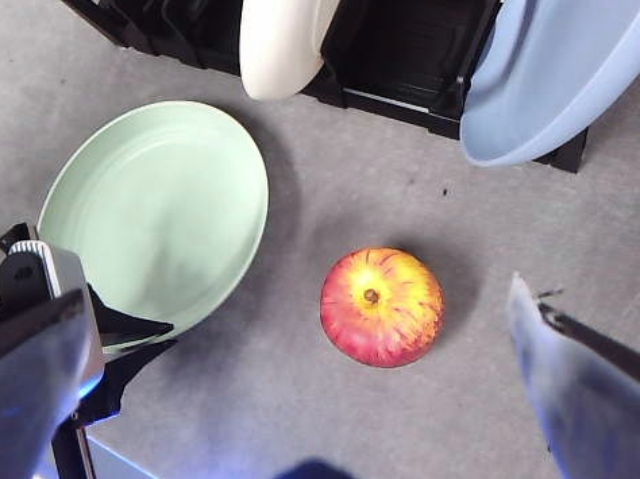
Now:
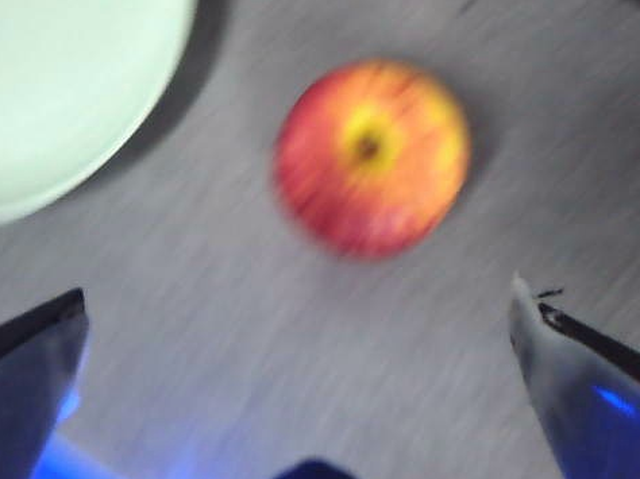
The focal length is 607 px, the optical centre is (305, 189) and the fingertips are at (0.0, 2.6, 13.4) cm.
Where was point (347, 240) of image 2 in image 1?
[367, 354]
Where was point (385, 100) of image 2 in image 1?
[375, 267]
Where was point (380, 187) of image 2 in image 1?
[382, 318]
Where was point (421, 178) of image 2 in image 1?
[405, 310]
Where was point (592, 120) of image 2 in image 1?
[546, 255]
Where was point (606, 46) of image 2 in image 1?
[545, 204]
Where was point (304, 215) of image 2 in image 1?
[339, 341]
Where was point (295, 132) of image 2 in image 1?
[327, 292]
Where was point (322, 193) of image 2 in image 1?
[346, 326]
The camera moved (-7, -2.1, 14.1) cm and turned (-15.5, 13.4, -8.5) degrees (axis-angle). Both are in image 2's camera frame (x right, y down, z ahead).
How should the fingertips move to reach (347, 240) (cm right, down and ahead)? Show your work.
In image 1: (367, 354)
Lens distortion: small
Without the rotation = (367, 354) rotated by (15.5, -13.4, 8.5) degrees = (212, 183)
Shift in x = 212 − 347 = -135 px
Pixels from centre = 212 − 305 = -93 px
Depth = (focal length × move right − pixels from centre × move ahead) / shift = (607 × (-7) − (-93) × 14.1) / (-135) = (-4249 − (-1311.3)) / (-135) = -2937.7 / (-135) = 21.8 cm
Right of the camera = (x − centre x) × depth / focal length = (347 − 305) × 21.8 / 607 = 1.5 cm
Down from the camera = (y − centre y) × depth / focal length = (240 − 189) × 21.8 / 607 = 1.8 cm
From the fingertips = (right, down, depth) − fingertips = (1.5, 1.8, 21.8) − (0.0, 2.6, 13.4) = (1.5, -0.8, 8.4) cm
Would closing now pinch that exact spot? no
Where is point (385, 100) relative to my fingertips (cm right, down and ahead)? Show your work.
In image 1: (375, 267)
Lens distortion: small
Without the rotation = (375, 267) rotated by (15.5, -13.4, 8.5) degrees = (232, 100)
Shift in x = 232 − 385 = -153 px
Pixels from centre = 232 − 305 = -73 px
Depth = (focal length × move right − pixels from centre × move ahead) / shift = (607 × (-7) − (-73) × 14.1) / (-153) = (-4249 − (-1029.3)) / (-153) = -3219.7 / (-153) = 21.0 cm
Right of the camera = (x − centre x) × depth / focal length = (385 − 305) × 21.0 / 607 = 2.8 cm
Down from the camera = (y − centre y) × depth / focal length = (100 − 189) × 21.0 / 607 = -3.1 cm
From the fingertips = (right, down, depth) − fingertips = (2.8, -3.1, 21.0) − (0.0, 2.6, 13.4) = (2.8, -5.7, 7.6) cm
Would closing now pinch that exact spot? no
